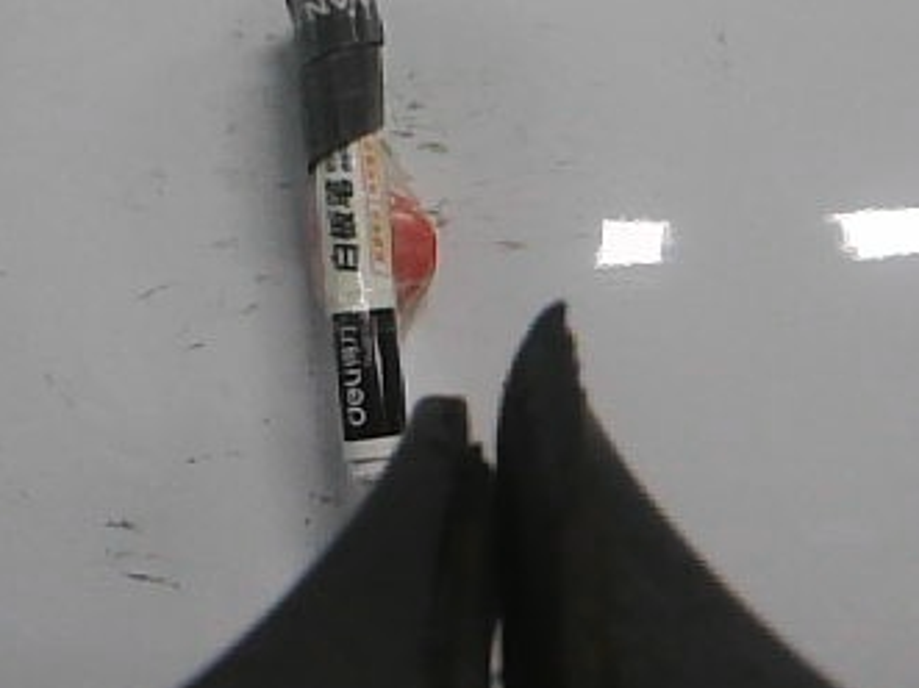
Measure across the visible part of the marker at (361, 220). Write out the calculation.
True size ≈ 1.7 cm
Opposite edges: (316, 226), (391, 217)
Size in the image = √((391 − 316)² + (226 − 217)²) = 76 px
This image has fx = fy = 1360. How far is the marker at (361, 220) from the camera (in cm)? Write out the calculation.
Distance from the camera = focal length × true size / size in the image = 1360 × 1.7 / 76 = 30.4 cm
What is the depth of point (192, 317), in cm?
32.6
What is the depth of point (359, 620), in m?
0.082
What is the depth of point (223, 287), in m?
0.327
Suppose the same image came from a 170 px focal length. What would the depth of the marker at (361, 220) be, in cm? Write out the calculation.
Distance from the camera = focal length × true size / size in the image = 170 × 1.7 / 76 = 3.8 cm
